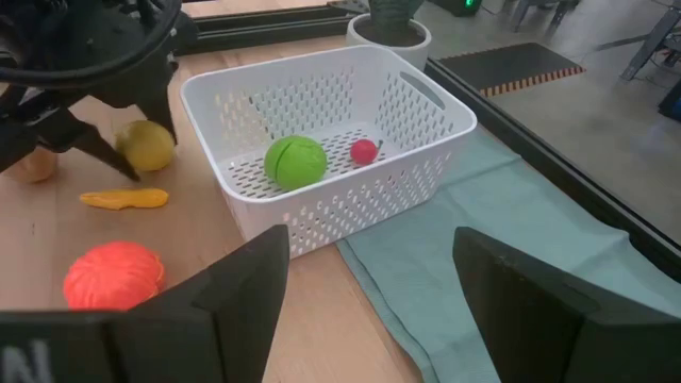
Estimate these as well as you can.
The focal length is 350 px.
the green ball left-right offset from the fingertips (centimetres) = left: 5
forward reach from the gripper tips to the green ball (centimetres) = 18
